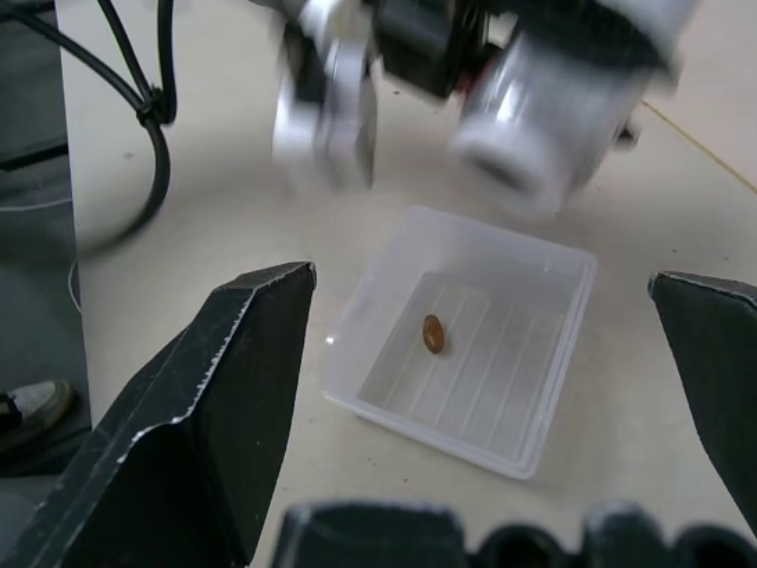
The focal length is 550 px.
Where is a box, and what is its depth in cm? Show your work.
Location: (547, 264)
Opposite edges: (348, 303), (567, 370)
Apparent size = √((567 − 348)² + (370 − 303)²) = 229 px
True size ≈ 11.8 cm
Depth = focal length × true size / apparent size = 550 × 11.8 / 229 = 28.3 cm
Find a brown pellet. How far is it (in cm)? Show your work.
Location: (432, 333)
Opposite edges: (434, 314), (434, 353)
Apparent size = 353 − 314 = 39 px
True size ≈ 1.9 cm
Depth = focal length × true size / apparent size = 550 × 1.9 / 39 = 26.8 cm
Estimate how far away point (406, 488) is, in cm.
23.4
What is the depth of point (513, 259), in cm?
30.6
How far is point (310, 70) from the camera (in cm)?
19.7
